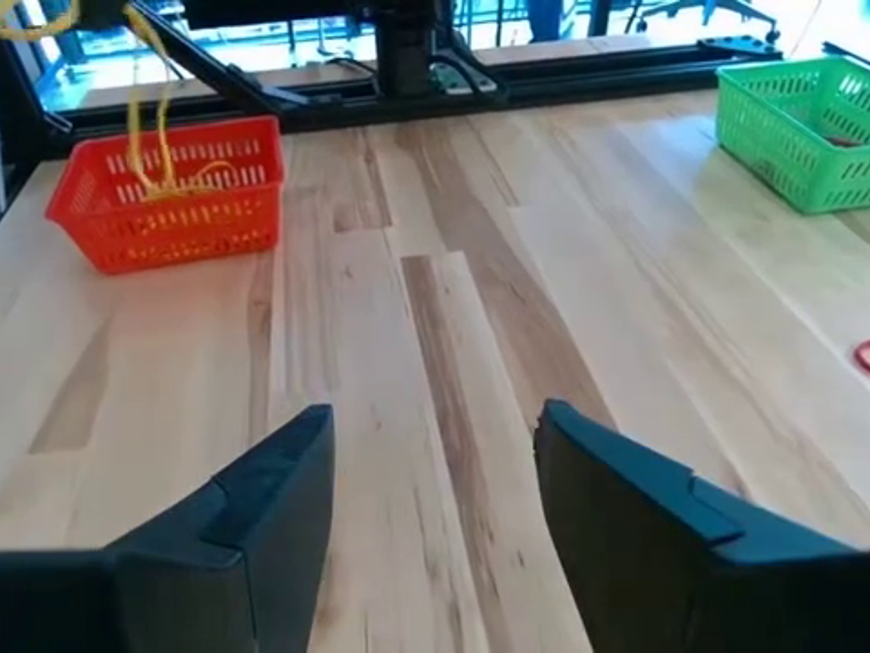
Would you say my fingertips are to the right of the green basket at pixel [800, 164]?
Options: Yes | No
No

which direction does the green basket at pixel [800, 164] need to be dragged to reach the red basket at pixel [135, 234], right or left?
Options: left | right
left

